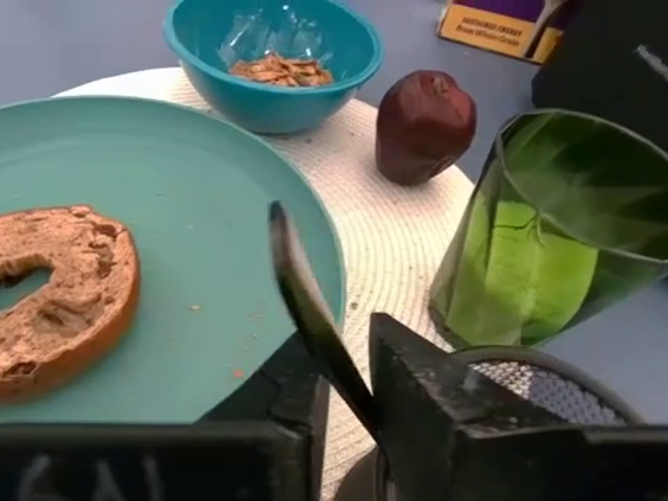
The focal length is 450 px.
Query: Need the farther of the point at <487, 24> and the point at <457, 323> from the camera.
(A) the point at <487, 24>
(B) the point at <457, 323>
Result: A
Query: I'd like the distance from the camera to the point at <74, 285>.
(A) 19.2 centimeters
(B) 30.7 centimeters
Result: A
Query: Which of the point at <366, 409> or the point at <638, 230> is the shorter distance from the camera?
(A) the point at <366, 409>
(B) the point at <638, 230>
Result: A
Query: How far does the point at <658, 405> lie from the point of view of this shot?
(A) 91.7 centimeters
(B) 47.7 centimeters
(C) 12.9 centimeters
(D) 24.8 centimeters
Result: D
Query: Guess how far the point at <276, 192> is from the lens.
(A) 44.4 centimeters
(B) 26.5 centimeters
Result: B
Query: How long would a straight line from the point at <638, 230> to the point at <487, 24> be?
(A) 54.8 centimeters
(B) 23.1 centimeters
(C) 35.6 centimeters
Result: C
